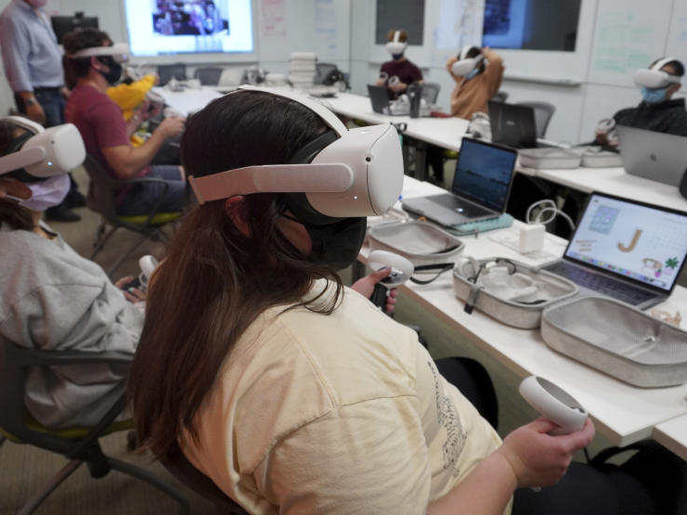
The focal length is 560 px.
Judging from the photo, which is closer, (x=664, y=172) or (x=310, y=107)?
(x=310, y=107)

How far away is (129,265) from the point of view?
3598 mm

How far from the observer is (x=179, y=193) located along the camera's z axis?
122 inches

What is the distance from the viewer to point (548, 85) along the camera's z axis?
235 inches

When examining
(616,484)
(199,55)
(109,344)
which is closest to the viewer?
(616,484)

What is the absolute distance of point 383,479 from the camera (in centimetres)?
67

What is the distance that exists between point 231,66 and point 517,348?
804 cm

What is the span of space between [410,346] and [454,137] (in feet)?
10.7

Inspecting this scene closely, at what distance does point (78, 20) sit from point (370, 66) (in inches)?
177

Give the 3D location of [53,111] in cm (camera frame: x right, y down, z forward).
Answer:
(-256, -128, 482)

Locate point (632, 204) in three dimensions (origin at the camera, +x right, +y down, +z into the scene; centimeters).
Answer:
(82, -15, 161)

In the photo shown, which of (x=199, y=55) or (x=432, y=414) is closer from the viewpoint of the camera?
(x=432, y=414)

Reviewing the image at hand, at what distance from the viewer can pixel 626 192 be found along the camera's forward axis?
107 inches

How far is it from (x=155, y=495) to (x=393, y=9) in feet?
26.1

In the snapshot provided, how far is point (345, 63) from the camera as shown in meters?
9.43

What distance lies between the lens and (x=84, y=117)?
277 cm

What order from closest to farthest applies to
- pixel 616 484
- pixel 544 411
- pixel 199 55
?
pixel 544 411 → pixel 616 484 → pixel 199 55

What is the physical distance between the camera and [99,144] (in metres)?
2.81

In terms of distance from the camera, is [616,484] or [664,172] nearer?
[616,484]

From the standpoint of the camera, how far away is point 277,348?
71 cm

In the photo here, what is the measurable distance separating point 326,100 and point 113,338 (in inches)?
186

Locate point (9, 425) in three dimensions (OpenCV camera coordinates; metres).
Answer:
(-0.84, 0.42, 1.38)

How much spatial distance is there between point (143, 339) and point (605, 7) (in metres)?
5.66
